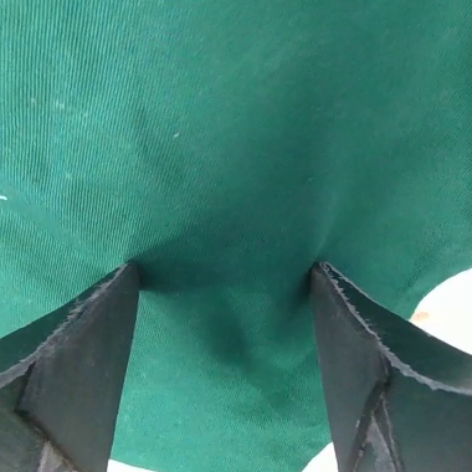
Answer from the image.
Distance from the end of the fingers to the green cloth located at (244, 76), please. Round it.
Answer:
6 cm.
